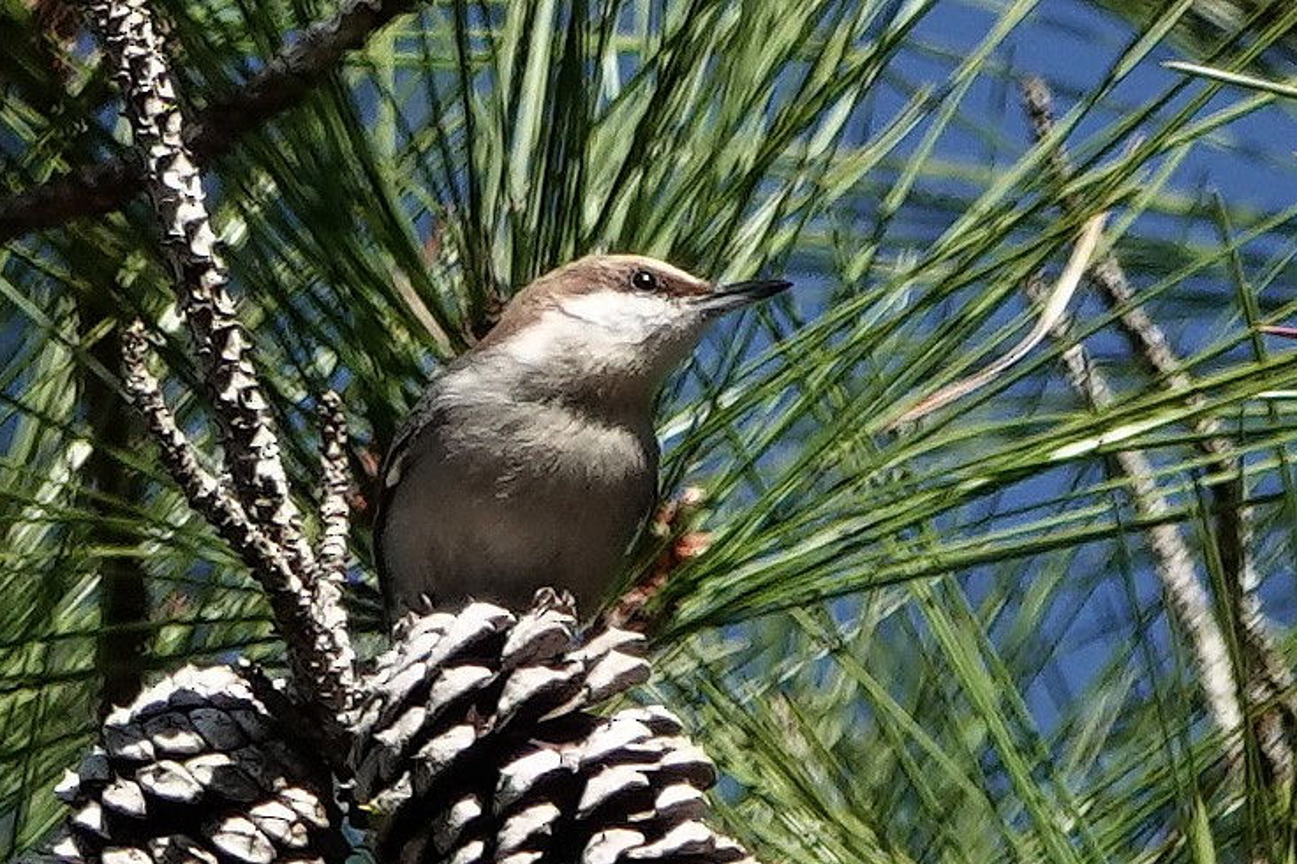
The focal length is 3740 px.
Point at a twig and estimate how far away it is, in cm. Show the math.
Location: (1223, 491)
Edges: (1033, 78), (1287, 782)
Size in pixels = sqrt((1287 - 1033)^2 + (782 - 78)^2) = 748 px
Real size: about 11.5 cm
Distance = focal length * real size / size in pixels = 3740 * 11.5 / 748 = 57.5 cm
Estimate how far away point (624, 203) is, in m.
0.601
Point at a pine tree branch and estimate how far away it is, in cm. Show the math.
Location: (1167, 552)
Edges: (1030, 291), (1237, 764)
Size in pixels = sqrt((1237 - 1030)^2 + (764 - 291)^2) = 516 px
Real size: about 8.3 cm
Distance = focal length * real size / size in pixels = 3740 * 8.3 / 516 = 60.2 cm
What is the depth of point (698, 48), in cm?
59.8
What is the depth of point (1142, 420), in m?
0.537
